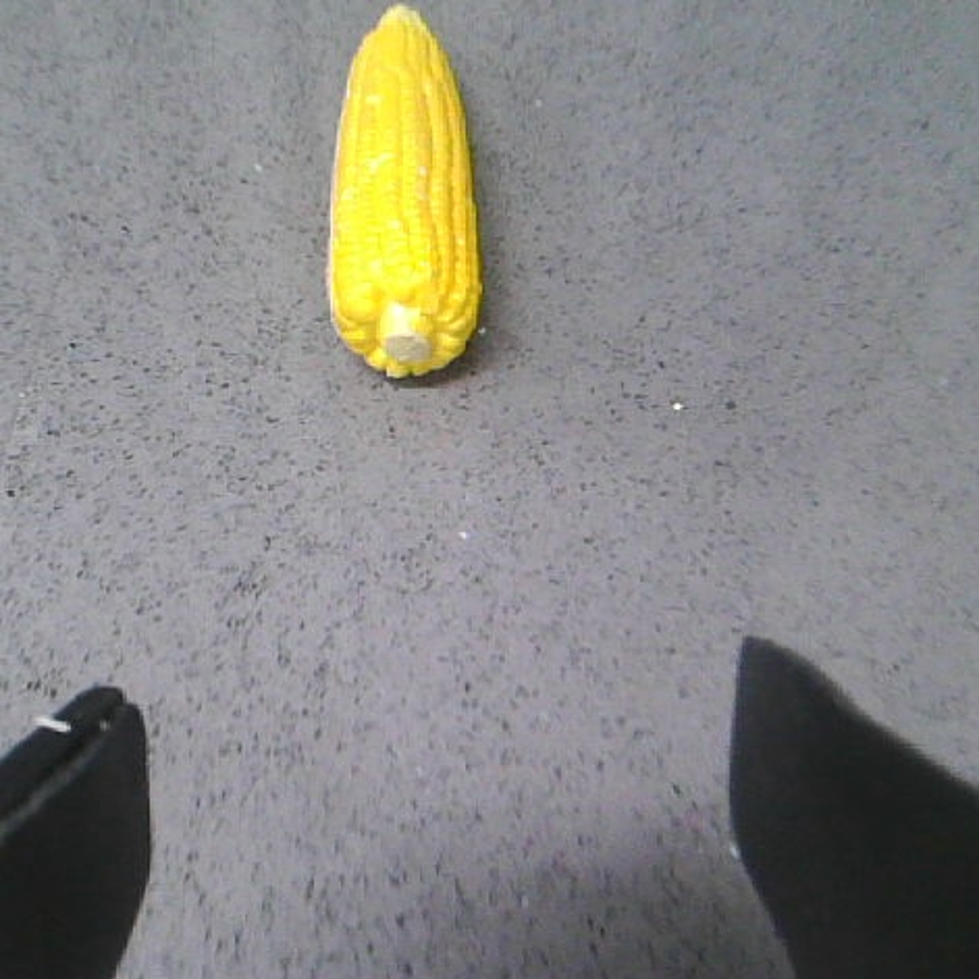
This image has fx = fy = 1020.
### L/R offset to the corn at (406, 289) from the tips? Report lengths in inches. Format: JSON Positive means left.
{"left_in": 0.4}

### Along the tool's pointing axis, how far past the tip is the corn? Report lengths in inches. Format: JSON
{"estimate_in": 8.4}

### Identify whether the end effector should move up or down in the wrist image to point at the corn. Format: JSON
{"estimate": "up"}

